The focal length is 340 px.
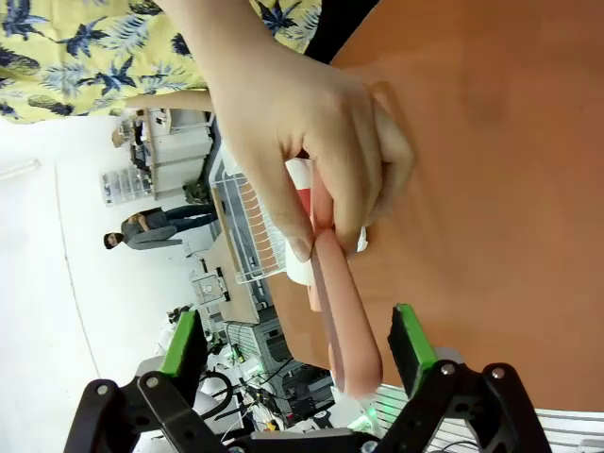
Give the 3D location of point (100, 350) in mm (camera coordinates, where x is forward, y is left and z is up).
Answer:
(4086, 2887, -1679)

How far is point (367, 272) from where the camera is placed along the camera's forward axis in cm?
60.5

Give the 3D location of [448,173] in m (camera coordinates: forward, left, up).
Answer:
(0.400, -0.184, 0.075)

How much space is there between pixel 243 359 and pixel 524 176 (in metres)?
2.380

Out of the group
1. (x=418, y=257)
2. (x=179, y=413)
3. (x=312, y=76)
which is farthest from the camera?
(x=418, y=257)

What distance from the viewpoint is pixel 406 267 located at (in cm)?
51.3

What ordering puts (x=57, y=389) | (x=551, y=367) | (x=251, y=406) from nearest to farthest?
(x=551, y=367)
(x=251, y=406)
(x=57, y=389)

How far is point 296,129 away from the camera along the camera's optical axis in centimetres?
18.2

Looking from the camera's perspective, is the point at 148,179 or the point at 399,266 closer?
the point at 399,266

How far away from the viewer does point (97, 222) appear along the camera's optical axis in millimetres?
4528

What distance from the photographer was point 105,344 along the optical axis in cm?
415.3

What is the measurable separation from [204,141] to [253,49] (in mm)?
4898

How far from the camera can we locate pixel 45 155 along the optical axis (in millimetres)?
4175

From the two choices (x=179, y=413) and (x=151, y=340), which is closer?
(x=179, y=413)

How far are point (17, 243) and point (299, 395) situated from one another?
4.517 meters

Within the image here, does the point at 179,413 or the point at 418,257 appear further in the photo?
the point at 418,257

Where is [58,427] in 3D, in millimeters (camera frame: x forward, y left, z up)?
(3361, 3475, -2770)

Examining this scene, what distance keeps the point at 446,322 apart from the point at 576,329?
0.203 meters

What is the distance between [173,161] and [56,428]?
4.421m

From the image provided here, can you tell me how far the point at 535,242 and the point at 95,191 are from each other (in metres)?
5.553

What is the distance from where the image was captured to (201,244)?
5.430 meters

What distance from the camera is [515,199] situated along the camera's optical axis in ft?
1.068

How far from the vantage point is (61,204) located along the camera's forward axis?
424.8 centimetres
